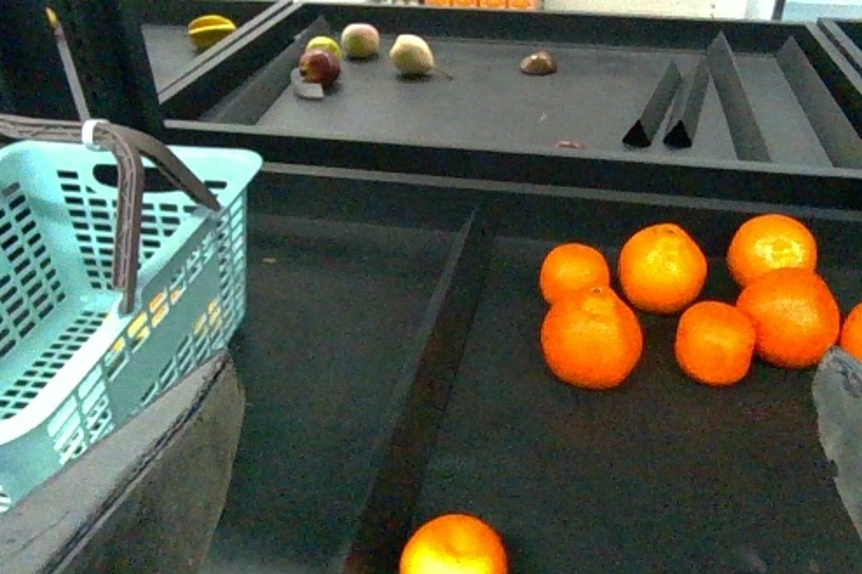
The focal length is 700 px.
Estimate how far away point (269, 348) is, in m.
0.73
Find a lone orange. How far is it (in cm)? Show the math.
Pixel: (452, 569)
Opposite edges: (400, 567), (508, 567)
Apparent size = 508 - 400 = 108 px
Physical size ≈ 7.4 cm
Distance from the camera = focal length * physical size / apparent size = 700 * 7.4 / 108 = 48.0 cm
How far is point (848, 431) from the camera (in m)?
0.09
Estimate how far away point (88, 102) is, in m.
0.89
